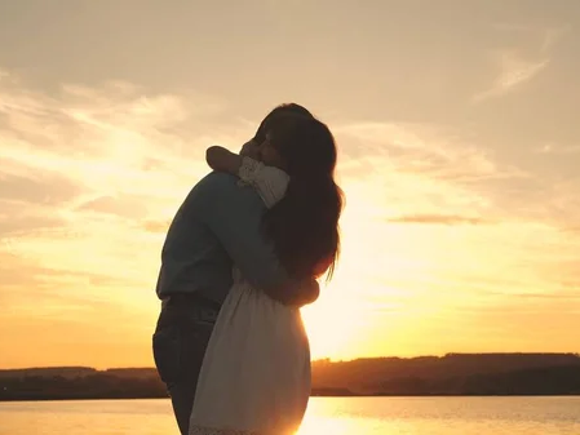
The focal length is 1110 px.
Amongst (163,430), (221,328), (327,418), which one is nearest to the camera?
(221,328)

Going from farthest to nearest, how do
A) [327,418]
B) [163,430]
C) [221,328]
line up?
[327,418]
[163,430]
[221,328]

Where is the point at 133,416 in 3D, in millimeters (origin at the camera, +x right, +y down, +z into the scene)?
(-11217, 14278, 79865)

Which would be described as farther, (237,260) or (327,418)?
(327,418)

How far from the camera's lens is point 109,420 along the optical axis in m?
72.2

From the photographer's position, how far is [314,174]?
416cm

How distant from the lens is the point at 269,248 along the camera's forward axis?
13.4 feet

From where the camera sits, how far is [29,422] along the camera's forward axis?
68.0 metres

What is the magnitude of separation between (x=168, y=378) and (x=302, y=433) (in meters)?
55.6

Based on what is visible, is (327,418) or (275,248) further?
(327,418)

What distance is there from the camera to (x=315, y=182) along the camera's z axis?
4.15m

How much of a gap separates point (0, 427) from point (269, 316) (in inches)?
2224

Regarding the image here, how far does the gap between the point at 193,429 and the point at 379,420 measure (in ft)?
237

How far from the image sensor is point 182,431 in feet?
13.7

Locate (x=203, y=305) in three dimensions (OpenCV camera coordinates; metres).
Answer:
(-0.32, 0.32, 4.09)

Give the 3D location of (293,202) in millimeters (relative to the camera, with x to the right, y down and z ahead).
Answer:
(14, -57, 4102)

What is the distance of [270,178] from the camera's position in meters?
4.09

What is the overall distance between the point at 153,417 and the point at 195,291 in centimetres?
7478

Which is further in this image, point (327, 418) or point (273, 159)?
point (327, 418)

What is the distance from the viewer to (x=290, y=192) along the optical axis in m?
4.11

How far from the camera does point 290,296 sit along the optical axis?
4.10 meters

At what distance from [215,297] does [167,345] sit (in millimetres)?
249

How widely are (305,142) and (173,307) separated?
78cm
